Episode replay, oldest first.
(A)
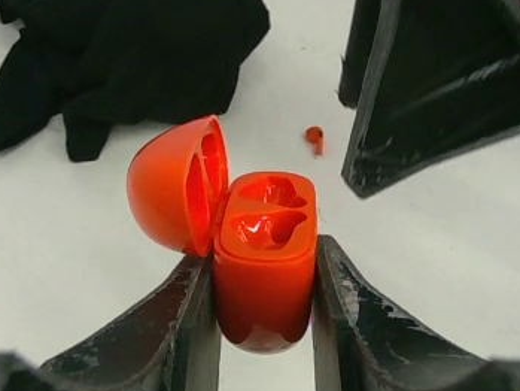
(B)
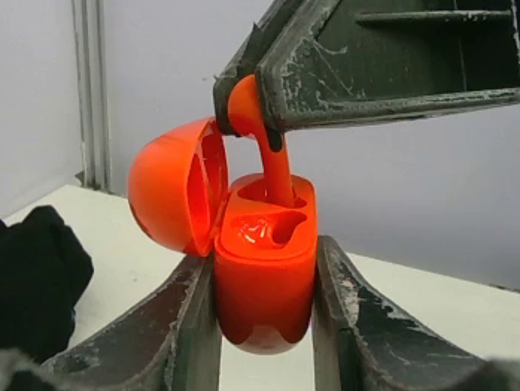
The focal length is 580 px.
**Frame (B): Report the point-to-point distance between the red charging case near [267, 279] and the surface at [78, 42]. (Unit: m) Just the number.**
0.873

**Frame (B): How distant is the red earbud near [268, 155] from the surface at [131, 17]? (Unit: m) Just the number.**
0.807

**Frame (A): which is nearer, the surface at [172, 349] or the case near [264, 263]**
surface at [172, 349]

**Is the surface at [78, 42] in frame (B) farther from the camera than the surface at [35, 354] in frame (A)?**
Yes

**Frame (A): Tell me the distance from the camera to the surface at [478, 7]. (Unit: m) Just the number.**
0.165

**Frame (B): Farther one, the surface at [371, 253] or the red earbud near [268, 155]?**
surface at [371, 253]

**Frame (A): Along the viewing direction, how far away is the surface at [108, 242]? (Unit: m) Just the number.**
0.429

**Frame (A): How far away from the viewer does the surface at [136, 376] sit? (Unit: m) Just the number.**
0.066

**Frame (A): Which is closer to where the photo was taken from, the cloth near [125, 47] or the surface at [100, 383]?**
surface at [100, 383]

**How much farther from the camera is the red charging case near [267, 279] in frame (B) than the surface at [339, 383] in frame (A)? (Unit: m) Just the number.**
0.023

